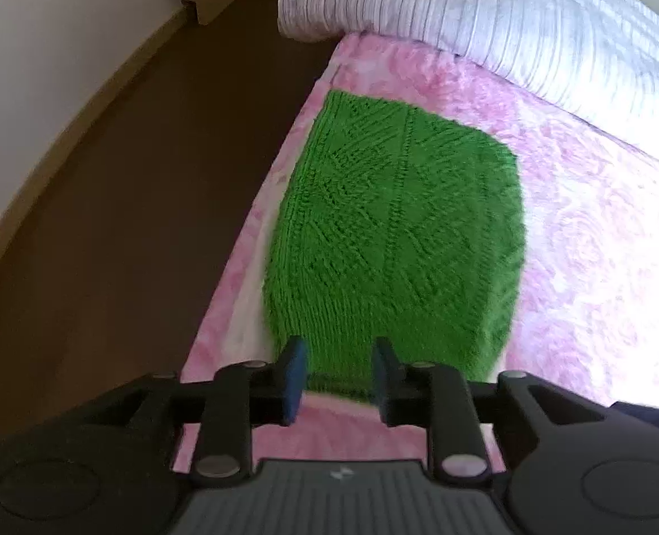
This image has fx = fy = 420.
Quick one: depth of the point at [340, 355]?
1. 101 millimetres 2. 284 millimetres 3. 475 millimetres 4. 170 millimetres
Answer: 2
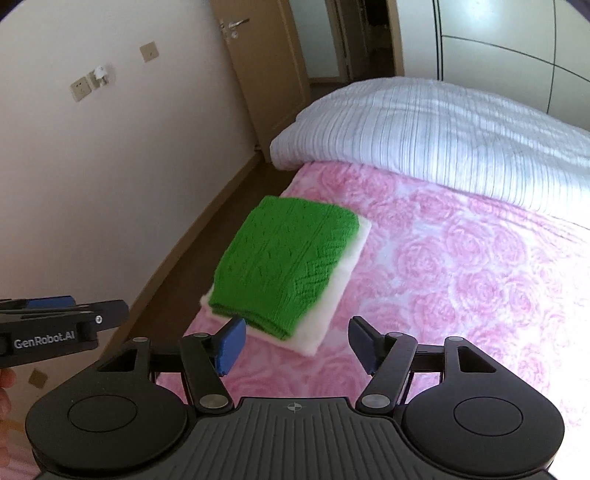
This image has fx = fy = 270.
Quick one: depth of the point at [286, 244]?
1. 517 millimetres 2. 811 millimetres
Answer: 1
